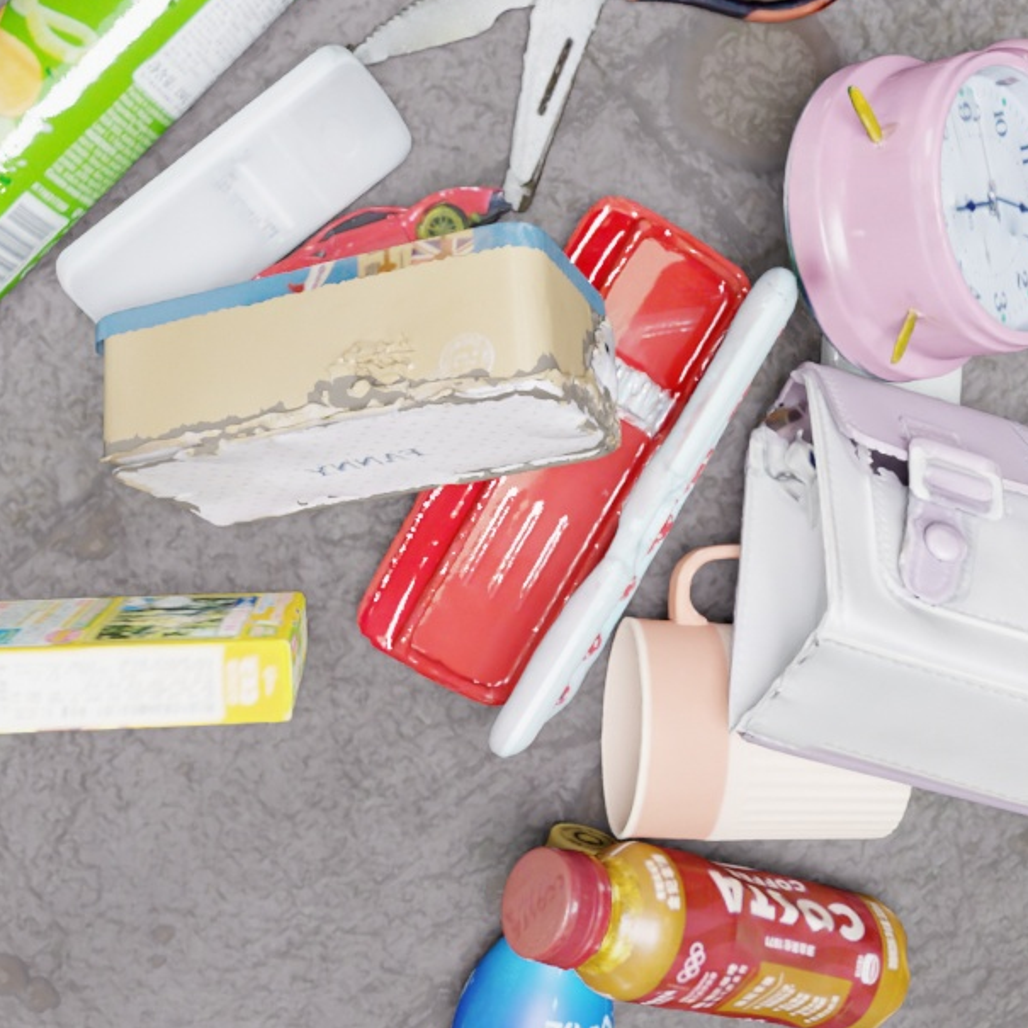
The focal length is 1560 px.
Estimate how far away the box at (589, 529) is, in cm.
57.6
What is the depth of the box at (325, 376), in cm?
54.0
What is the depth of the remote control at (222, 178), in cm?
57.5
